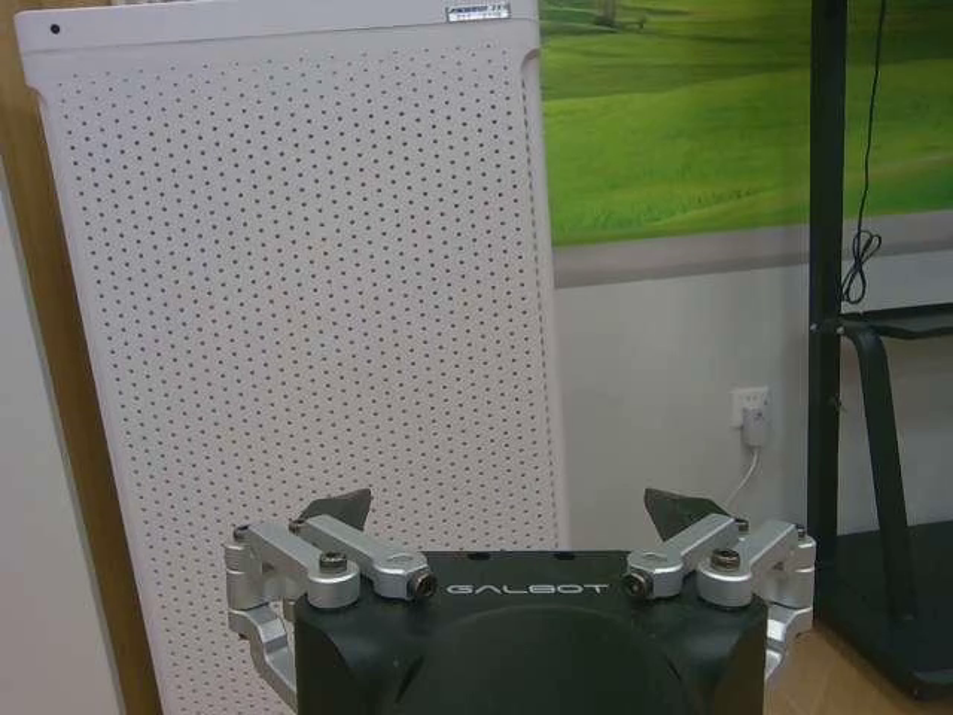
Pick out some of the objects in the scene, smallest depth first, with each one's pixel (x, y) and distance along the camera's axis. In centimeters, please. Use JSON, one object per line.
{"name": "white perforated board", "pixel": [308, 243], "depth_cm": 66.7}
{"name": "black metal stand", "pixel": [888, 592], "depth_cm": 102.3}
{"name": "green landscape picture", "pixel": [663, 116], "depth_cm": 118.0}
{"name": "black cable", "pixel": [865, 243], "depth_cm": 120.9}
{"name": "white power plug", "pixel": [754, 419], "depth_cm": 127.2}
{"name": "white wall socket", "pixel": [757, 396], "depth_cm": 128.8}

